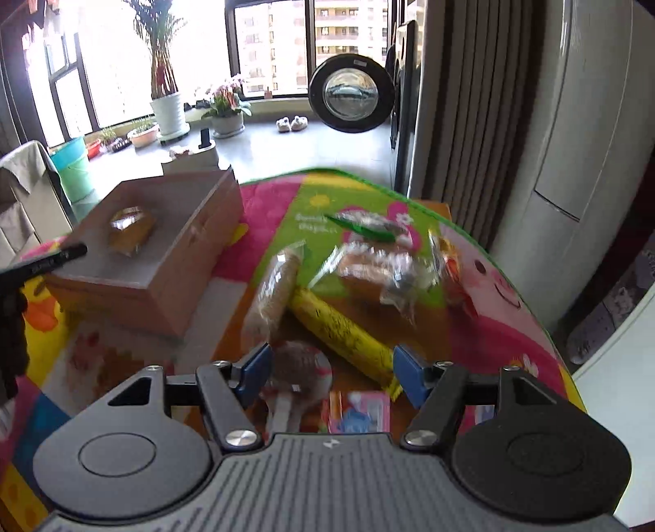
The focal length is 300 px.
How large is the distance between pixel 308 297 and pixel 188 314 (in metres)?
0.117

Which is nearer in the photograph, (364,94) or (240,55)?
(364,94)

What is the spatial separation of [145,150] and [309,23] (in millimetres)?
1750

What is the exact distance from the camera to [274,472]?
46 millimetres

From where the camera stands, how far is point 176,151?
1060 mm

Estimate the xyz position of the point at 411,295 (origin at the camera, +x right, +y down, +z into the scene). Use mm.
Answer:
(68, 17, 251)

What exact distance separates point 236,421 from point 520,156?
888 mm

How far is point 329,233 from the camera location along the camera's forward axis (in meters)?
0.349

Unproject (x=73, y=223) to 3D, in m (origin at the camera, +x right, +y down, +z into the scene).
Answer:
(-1.676, -0.335, 1.444)

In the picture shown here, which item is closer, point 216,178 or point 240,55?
point 216,178

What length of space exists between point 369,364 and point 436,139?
0.727 meters

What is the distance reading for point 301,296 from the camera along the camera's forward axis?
9.99 inches

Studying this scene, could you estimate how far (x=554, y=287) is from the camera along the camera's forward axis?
0.657 metres

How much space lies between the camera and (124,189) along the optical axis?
0.356 m

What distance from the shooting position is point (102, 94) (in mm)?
2267

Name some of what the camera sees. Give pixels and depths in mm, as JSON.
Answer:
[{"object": "play mat", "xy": [491, 286], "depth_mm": 305}, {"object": "long yellow packet", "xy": [339, 332], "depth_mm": 233}, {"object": "round wrapped cake", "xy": [301, 364], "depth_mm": 231}, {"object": "wrapped sesame bar", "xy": [272, 298], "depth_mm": 237}]

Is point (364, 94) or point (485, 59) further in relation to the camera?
point (364, 94)

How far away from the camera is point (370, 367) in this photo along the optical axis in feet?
0.716
